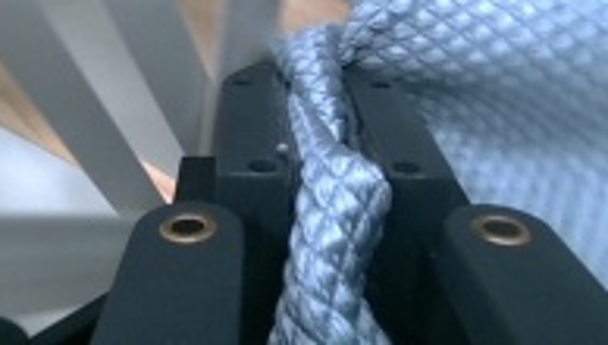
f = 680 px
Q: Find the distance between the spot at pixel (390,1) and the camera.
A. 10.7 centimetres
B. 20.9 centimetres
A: A.
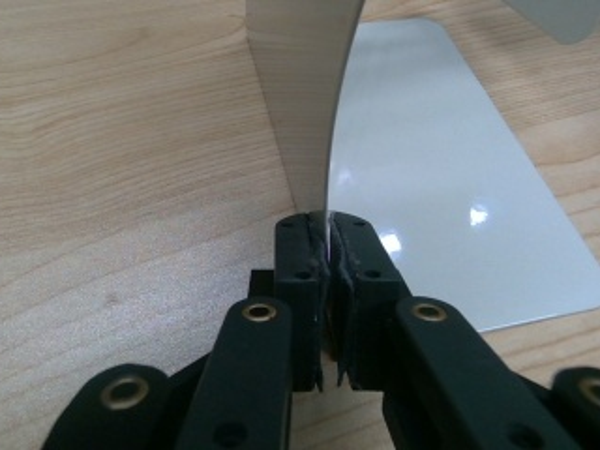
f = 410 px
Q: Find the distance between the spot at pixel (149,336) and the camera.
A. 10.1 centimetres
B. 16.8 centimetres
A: A.
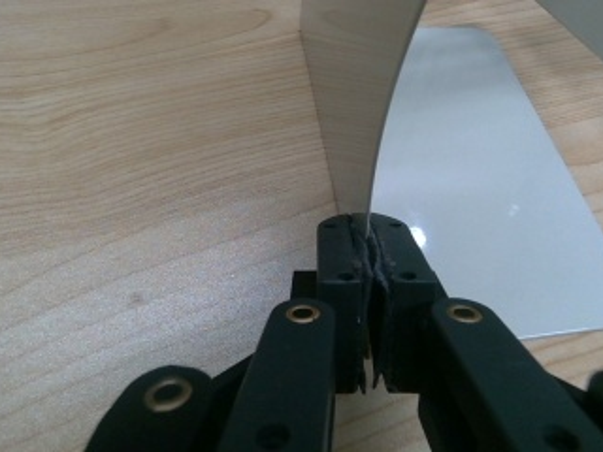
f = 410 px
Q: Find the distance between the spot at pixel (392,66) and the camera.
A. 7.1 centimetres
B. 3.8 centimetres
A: A.
